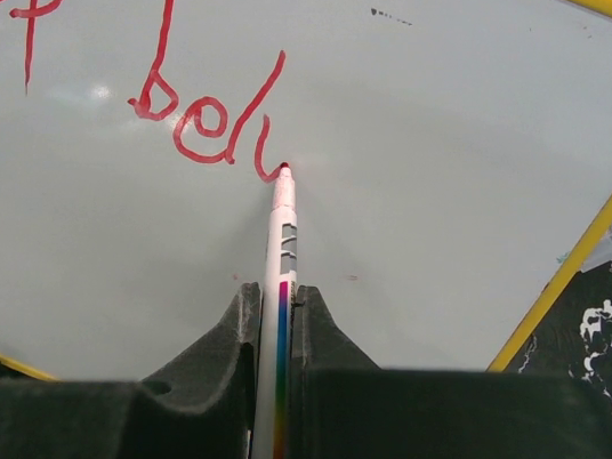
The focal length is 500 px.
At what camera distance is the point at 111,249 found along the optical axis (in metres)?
0.236

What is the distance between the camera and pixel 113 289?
245mm

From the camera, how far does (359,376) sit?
0.112 feet

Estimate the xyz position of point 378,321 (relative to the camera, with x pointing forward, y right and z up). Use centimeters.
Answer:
(22.3, 3.3, -4.2)

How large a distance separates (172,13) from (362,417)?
0.189 meters

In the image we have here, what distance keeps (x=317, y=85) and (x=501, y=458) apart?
0.171 meters

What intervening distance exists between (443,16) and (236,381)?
144 millimetres

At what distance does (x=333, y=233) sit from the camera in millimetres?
210

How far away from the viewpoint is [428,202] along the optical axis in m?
0.197

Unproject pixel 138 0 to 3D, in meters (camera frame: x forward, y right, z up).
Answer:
(0.187, -0.063, 0.086)

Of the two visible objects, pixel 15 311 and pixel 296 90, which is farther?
pixel 15 311

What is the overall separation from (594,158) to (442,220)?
0.191ft

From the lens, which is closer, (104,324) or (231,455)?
(231,455)

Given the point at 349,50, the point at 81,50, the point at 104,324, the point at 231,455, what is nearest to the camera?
the point at 231,455

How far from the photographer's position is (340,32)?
17.8 centimetres

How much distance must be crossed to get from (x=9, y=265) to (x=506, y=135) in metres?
0.243

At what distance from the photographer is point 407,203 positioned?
0.199 meters

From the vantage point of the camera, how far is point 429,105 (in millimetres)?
182

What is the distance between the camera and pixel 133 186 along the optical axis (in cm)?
22.0

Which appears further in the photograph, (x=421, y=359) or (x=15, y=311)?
(x=15, y=311)

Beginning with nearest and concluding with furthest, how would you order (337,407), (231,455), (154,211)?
(337,407), (231,455), (154,211)

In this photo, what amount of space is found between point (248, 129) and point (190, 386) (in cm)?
14.0

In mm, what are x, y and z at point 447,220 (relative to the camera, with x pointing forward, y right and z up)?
(198, 57, 3)
